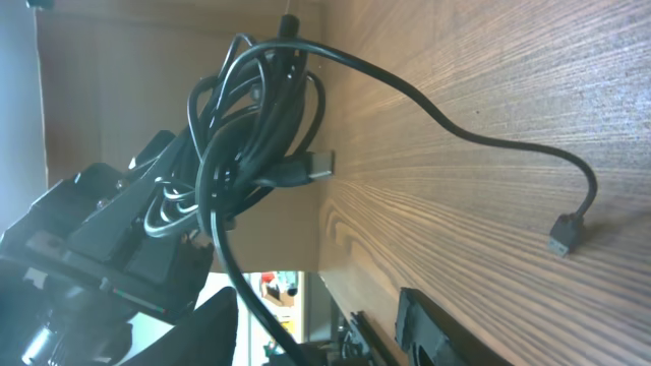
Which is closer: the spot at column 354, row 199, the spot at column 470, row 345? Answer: the spot at column 470, row 345
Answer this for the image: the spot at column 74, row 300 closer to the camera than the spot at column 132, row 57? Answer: yep
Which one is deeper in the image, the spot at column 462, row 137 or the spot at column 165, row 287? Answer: the spot at column 462, row 137
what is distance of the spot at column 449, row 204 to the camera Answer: around 331 mm
